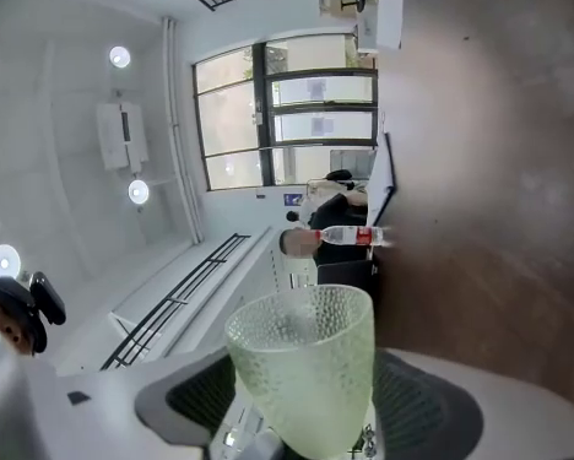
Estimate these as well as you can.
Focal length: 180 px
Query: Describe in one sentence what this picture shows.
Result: A sideways wide-angle view of a room shows a gripper at a textured translucent cup, with a brown tabletop, a bottle with a red label, people in the background, large windows and lit ceiling lights.
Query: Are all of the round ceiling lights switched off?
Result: No, they are lit.
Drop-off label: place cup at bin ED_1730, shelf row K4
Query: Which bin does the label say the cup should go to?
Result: The cup should go to bin ED_1730.
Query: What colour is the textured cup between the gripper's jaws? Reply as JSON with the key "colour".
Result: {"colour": "pale green"}
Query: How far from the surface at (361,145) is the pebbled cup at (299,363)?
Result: about 428 cm
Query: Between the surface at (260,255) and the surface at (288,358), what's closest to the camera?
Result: the surface at (288,358)
